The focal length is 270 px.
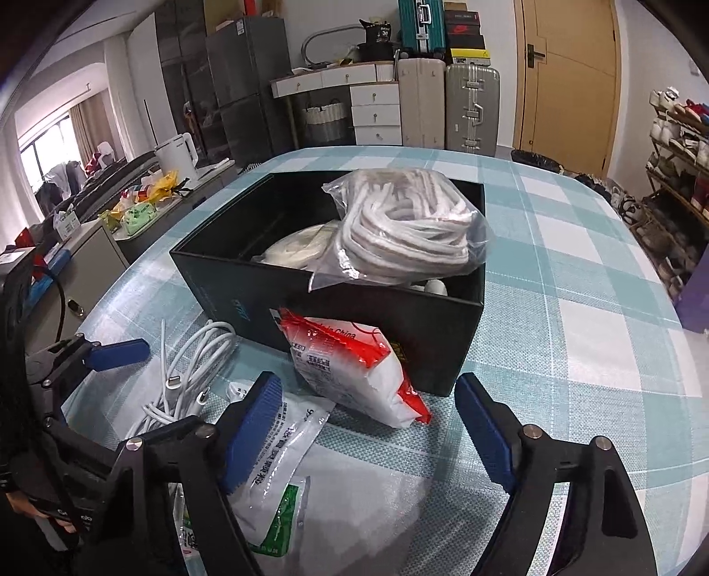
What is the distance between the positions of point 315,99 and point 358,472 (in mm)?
2515

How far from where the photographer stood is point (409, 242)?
88 millimetres

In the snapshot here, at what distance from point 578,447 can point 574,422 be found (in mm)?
81

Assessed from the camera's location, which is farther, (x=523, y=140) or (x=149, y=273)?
(x=523, y=140)

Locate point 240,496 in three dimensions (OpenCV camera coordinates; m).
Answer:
(-0.062, 0.092, 0.097)

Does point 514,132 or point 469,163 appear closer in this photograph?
point 469,163

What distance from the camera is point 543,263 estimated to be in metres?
0.209

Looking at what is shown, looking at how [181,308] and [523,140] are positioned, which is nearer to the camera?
[181,308]

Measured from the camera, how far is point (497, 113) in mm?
1224

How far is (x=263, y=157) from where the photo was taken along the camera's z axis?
1957 millimetres

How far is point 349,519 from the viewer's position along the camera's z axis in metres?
0.098

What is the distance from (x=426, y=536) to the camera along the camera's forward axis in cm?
8.9

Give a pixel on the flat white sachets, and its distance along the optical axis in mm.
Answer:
[275, 456], 120 mm

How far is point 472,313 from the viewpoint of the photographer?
90mm

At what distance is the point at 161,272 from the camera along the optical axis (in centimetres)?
25.0

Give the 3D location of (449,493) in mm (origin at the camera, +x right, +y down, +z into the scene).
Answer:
(39, 89, 103)

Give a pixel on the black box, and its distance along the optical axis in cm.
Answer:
[221,275], 12.8 cm

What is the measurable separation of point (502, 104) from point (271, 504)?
2.409 metres

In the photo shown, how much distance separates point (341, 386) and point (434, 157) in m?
0.453
